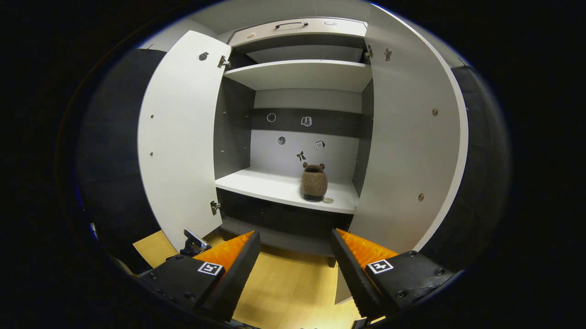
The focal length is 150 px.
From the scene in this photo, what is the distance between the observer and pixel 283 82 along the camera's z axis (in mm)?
513

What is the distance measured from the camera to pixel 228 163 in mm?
542

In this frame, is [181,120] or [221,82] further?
[221,82]

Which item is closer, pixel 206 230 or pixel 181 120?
pixel 181 120

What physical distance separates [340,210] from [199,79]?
59.8 cm

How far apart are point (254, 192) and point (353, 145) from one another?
446mm

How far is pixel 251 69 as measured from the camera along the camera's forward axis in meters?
0.369

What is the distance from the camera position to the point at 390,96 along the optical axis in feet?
0.625

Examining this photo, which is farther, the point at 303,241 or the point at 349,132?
the point at 349,132

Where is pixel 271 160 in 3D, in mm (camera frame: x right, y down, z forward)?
(-109, -45, 688)

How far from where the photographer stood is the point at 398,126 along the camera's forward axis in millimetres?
175

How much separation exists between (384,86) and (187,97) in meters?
0.485

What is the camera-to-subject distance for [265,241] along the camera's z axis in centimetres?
43.6

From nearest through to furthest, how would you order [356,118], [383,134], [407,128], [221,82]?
[407,128] < [383,134] < [221,82] < [356,118]

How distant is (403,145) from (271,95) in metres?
0.636

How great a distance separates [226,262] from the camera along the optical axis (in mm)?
75

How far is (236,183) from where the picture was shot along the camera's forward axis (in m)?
0.479

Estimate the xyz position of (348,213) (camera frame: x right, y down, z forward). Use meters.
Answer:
(0.143, 0.136, 0.358)

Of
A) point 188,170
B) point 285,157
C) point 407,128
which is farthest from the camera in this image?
point 285,157

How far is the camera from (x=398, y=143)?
0.582 ft

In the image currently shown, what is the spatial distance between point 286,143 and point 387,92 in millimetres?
500

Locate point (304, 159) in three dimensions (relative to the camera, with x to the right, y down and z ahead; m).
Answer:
(0.042, -0.045, 0.649)

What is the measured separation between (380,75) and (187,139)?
0.521 m
